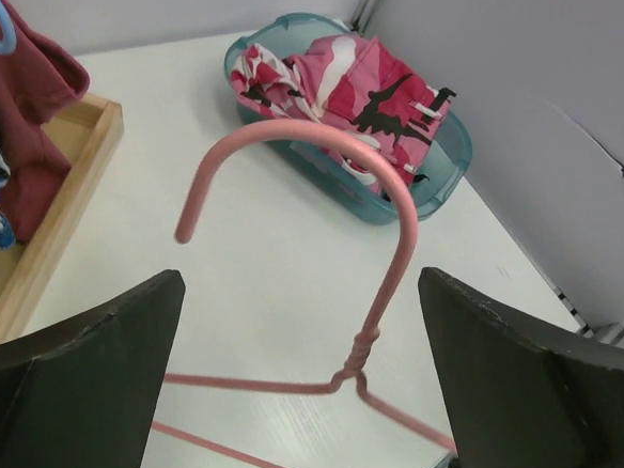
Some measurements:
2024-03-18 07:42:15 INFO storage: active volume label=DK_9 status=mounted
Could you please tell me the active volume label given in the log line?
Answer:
DK_9
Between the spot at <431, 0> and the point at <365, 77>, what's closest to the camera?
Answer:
The point at <365, 77>.
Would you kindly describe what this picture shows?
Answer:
A pink clothes hanger is seen between two black gripper fingers above a white surface, with a teal basket of pink patterned fabric behind it and a wooden box holding dark red cloth on the left.
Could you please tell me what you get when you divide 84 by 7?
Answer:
Dividing 84 by 7 gives 12.
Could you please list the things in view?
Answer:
Pink hanger, teal basket, patterned fabric, wooden box, dark red cloth, black gripper fingers
